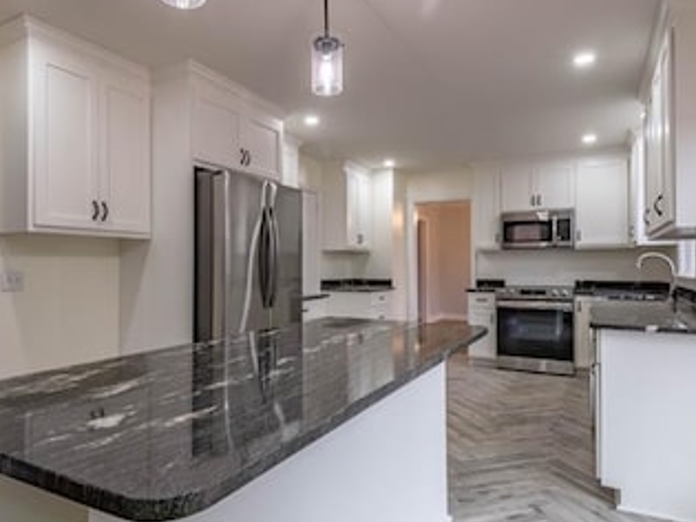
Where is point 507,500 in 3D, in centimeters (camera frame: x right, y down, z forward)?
(75, 116, 255)

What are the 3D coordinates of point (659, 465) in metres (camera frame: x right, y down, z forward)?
(1.39, 0.92, 2.44)

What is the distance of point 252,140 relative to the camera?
373cm

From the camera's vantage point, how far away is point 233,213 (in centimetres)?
314

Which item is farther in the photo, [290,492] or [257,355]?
[257,355]

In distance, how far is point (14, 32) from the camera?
256cm

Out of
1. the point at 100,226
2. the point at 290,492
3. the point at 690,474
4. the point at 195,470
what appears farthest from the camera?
the point at 100,226

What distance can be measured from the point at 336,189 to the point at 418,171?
1409 mm

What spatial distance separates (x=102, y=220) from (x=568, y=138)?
4305 mm

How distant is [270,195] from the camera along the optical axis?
3542mm

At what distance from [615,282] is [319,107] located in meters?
3.91

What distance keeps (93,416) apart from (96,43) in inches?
100

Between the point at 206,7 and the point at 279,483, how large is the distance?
2213mm

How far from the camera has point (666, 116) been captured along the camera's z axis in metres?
2.69

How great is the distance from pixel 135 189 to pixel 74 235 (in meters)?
0.45

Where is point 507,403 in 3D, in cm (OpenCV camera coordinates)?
(127, 117, 434)

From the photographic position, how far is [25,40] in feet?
8.38

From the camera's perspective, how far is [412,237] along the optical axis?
23.2 ft

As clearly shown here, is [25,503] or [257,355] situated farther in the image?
[257,355]

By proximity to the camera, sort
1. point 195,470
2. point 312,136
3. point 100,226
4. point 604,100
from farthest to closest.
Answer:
point 312,136 → point 604,100 → point 100,226 → point 195,470

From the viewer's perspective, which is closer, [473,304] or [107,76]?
[107,76]

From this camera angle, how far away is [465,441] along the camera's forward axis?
3449 millimetres

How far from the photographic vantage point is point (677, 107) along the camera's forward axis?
2497mm
